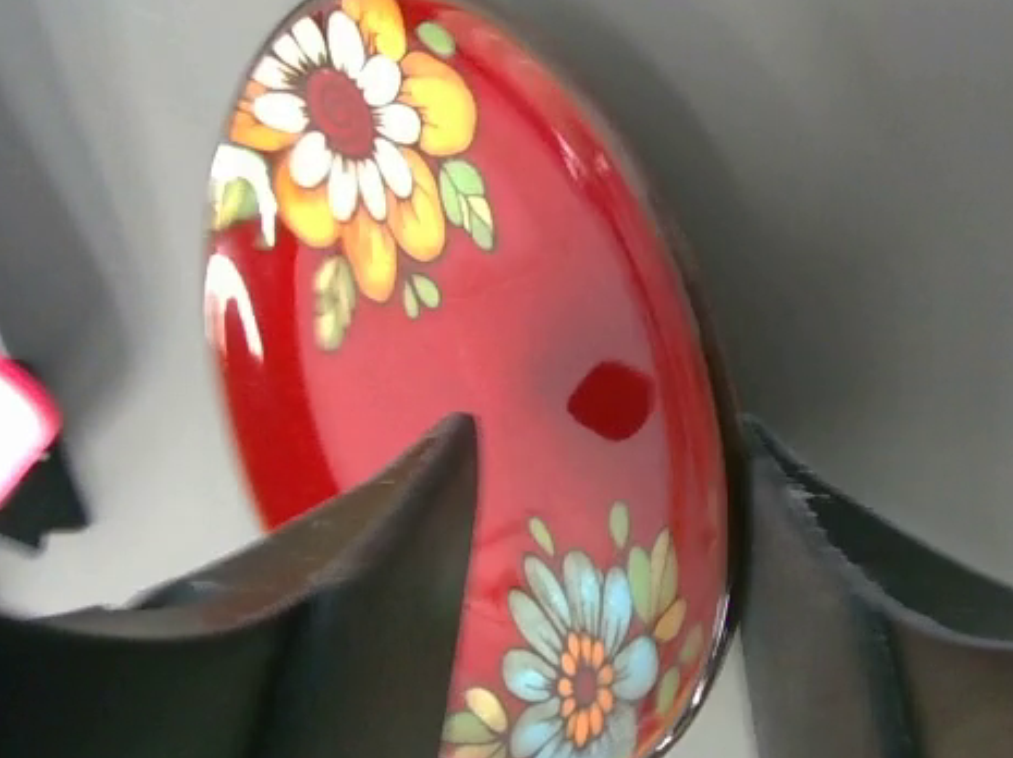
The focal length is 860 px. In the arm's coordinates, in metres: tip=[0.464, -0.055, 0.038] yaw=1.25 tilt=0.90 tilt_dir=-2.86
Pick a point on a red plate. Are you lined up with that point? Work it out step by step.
Red plate: pixel (493, 332)
Going straight down, the gripper lands at: (599, 430)
Error right in the image ≈ -0.026 m
Error up in the image ≈ 0.014 m
Image right, in the arm's axes = (cos(yaw), sin(yaw)) = (cos(1.25), sin(1.25)) = (0.315, 0.949)
Image up, in the arm's axes = (-sin(yaw), cos(yaw)) = (-0.949, 0.315)
Move = error right × image right + error up × image up = -0.026 × (0.315, 0.949) + 0.014 × (-0.949, 0.315) = (-0.021, -0.020) m
Goal = tip + move = (0.464, -0.055) + (-0.021, -0.020) = (0.443, -0.075) m
Distance to move = √((-0.021)² + (-0.020)²) = 0.029 m
Lined up (within 0.02 m)? 0.029 ≥ 0.02, so no
